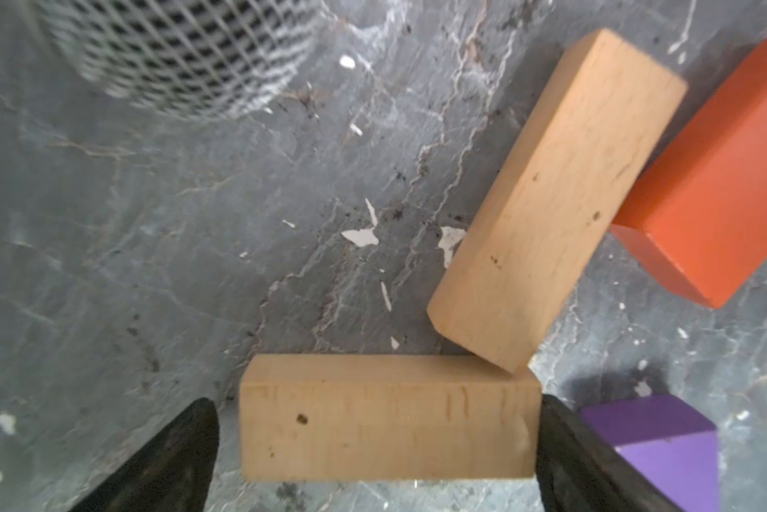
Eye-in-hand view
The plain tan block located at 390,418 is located 0.9 centimetres from the end effector's fingertips.
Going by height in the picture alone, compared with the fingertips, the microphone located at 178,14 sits higher.
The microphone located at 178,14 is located 9.4 centimetres from the end effector's fingertips.
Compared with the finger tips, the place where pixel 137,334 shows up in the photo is higher.
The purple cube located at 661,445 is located 7.5 centimetres from the end effector's fingertips.
